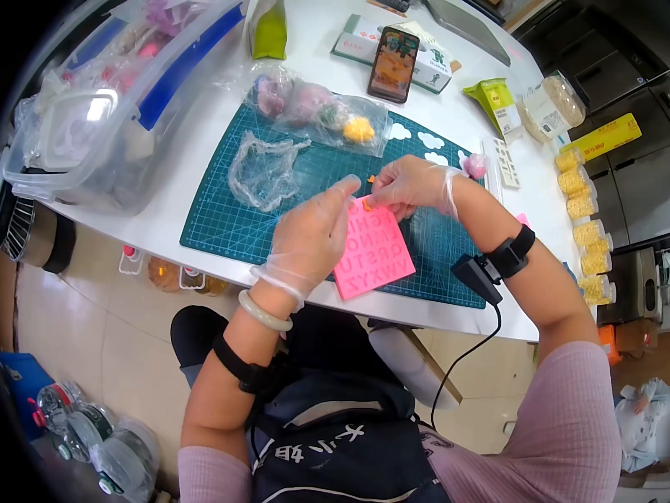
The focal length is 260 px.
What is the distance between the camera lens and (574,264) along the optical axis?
508 mm

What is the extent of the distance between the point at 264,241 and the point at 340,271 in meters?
0.10

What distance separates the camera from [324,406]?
36.1 cm

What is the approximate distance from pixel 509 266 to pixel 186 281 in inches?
35.64

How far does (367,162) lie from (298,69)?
0.23 metres

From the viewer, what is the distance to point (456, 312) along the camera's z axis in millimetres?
347

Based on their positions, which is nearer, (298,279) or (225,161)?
(298,279)

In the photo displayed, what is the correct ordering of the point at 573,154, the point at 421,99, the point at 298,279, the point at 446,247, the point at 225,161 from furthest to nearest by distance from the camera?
1. the point at 573,154
2. the point at 421,99
3. the point at 446,247
4. the point at 225,161
5. the point at 298,279

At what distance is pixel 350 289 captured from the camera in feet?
1.00

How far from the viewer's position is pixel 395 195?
0.976 ft

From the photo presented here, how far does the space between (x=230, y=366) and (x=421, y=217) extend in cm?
31.9

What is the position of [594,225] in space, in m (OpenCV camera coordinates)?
(0.740, -0.085, 0.456)

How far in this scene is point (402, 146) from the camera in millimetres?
381

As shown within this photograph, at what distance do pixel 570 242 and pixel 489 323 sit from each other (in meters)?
0.49

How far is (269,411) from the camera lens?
1.308 ft

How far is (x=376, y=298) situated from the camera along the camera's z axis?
316 mm

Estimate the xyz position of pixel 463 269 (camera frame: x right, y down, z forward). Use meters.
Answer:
(0.148, 0.021, 0.272)

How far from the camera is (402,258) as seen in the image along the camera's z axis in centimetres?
32.9

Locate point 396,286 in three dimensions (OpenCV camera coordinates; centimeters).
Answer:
(8.0, 4.5, 32.5)

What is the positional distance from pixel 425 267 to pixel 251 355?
25.2 centimetres

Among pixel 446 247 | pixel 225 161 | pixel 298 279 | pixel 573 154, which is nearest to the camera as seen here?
pixel 298 279

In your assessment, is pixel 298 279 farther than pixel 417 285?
No

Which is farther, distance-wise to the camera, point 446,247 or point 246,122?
point 446,247
